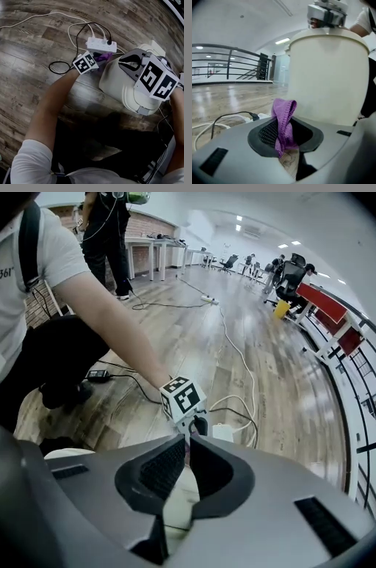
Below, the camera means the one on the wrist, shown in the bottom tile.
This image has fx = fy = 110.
Operator: Looking at this photo, what's the depth of the power strip at [224, 433]?
1: 0.43 metres
2: 0.86 metres
3: 0.11 metres
4: 0.22 metres
Robot: 1: 0.43 metres
Operator: How far would I have to move to get from the spot at pixel [164, 338] to the spot at pixel [228, 350] in a straight line?
1: 1.30 metres
2: 0.46 metres
3: 0.77 metres
4: 2.20 metres
Robot: 2: 0.46 metres
Operator: What is the depth value of the spot at pixel [164, 338]?
1: 0.37 metres
2: 1.44 metres
3: 2.83 metres
4: 0.73 metres
Robot: 4: 0.73 metres
Operator: What is the depth value of the spot at pixel [228, 350]?
1: 0.76 metres
2: 0.48 metres
Robot: 1: 0.76 metres
Operator: Out of the spot at pixel [121, 443] and the spot at pixel [245, 354], which one is the farther away?
1: the spot at pixel [121, 443]
2: the spot at pixel [245, 354]
Robot: 2: the spot at pixel [245, 354]
Operator: how about the spot at pixel [134, 287], is it farther than 0.6 metres from the camera
1: Yes
2: No
Robot: 1: Yes
Operator: Find which of the spot at pixel [153, 415] and the spot at pixel [246, 297] lies farther from the camera.
1: the spot at pixel [153, 415]
2: the spot at pixel [246, 297]
Robot: 2: the spot at pixel [246, 297]
Operator: Estimate how far the power strip at [224, 433] lies from the spot at pixel [134, 287] in the physical scene.
1: 1.15 metres
2: 2.15 metres
Robot: 2: 2.15 metres
